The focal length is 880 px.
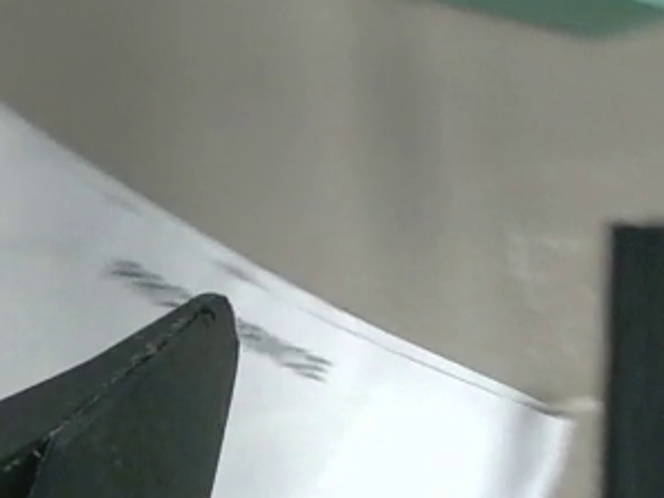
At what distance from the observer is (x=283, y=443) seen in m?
0.311

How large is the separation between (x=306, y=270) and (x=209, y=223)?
37 millimetres

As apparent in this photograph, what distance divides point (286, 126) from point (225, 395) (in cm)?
17.3

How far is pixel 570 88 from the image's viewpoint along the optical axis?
0.319 metres

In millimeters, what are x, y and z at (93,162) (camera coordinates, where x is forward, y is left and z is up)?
(301, 78, 29)

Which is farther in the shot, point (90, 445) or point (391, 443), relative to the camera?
point (391, 443)

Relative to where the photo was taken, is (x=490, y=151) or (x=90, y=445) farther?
(x=490, y=151)

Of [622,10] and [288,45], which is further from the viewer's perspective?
[288,45]

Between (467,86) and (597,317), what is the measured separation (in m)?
0.100

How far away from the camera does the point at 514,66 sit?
12.45 inches

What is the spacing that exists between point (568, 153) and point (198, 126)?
0.441ft

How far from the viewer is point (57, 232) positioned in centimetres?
30.0

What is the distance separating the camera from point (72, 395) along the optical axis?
103 mm

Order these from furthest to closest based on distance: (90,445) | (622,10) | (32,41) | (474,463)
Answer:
1. (474,463)
2. (32,41)
3. (622,10)
4. (90,445)

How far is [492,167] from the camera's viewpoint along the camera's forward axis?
1.039 feet

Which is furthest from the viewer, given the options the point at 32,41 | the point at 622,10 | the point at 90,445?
the point at 32,41

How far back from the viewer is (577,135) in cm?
32.0

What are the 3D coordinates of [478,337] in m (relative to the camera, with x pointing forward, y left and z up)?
(0.318, -0.054, -0.032)

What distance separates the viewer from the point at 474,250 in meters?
0.317

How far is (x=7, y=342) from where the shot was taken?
0.299 metres

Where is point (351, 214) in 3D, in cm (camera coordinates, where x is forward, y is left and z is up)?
(31.2, -0.7, 1.3)

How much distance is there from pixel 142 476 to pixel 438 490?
0.733ft

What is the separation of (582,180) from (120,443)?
252mm
